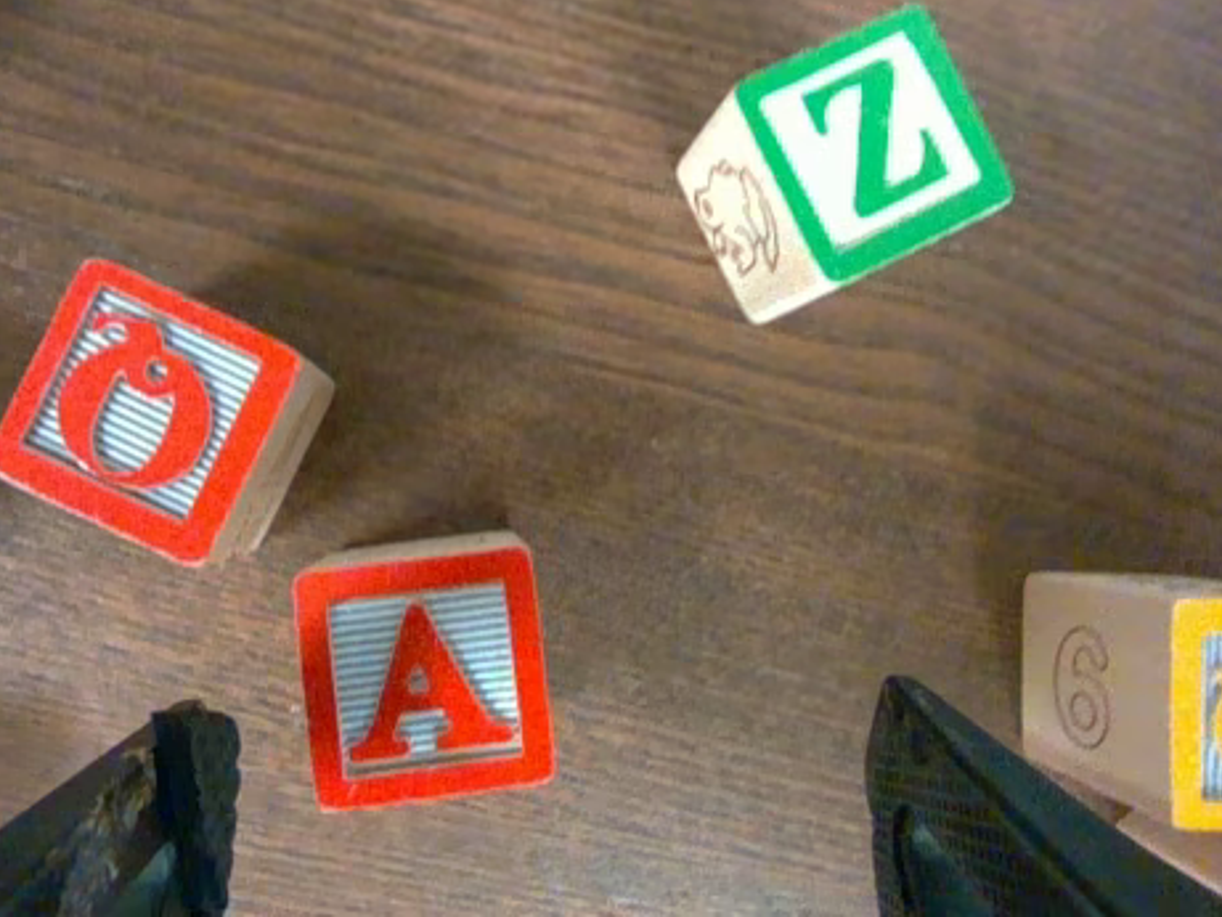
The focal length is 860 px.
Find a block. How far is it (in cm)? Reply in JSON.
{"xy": [844, 165], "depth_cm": 11.7}
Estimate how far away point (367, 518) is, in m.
0.142
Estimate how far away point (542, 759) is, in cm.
11.0
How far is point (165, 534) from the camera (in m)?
0.109
